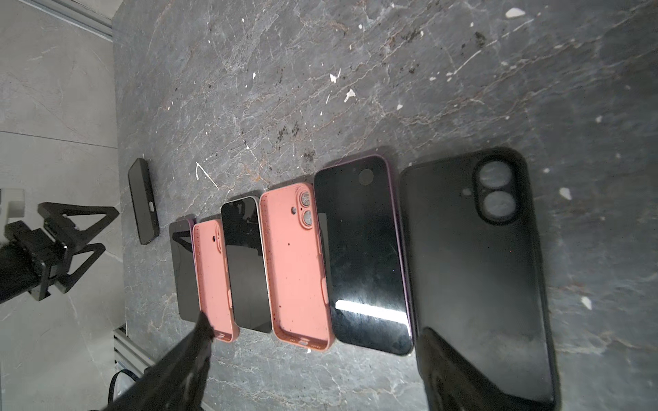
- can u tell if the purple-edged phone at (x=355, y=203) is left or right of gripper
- right
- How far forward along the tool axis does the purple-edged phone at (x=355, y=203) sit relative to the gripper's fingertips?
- 11.4 centimeters
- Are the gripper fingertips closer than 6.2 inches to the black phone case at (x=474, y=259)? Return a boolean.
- true
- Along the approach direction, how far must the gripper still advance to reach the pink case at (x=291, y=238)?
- 13.9 centimeters
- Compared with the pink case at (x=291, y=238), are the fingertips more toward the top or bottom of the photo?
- bottom
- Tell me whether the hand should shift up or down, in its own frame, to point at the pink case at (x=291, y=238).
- down
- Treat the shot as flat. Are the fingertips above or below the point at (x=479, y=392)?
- above
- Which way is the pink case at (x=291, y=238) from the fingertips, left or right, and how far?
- 2.2 centimeters left
